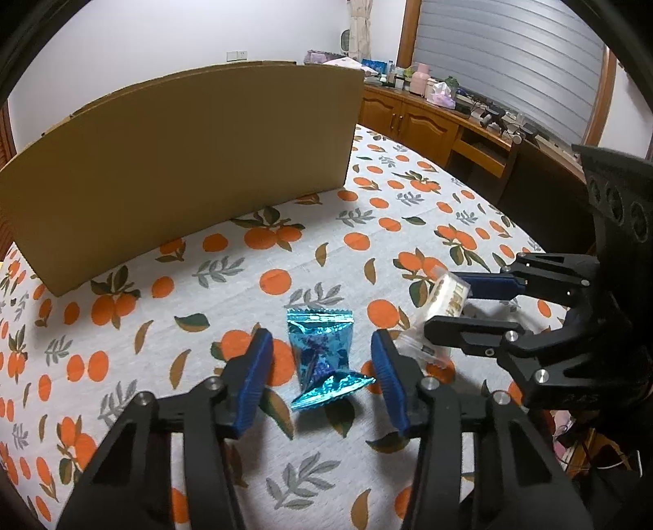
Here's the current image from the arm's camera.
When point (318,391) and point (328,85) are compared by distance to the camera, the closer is point (318,391).
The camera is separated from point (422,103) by 107.7 cm.
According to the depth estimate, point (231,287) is 15.4 cm from the camera.
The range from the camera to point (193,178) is 15.1 cm.
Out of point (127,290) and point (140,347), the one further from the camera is point (127,290).
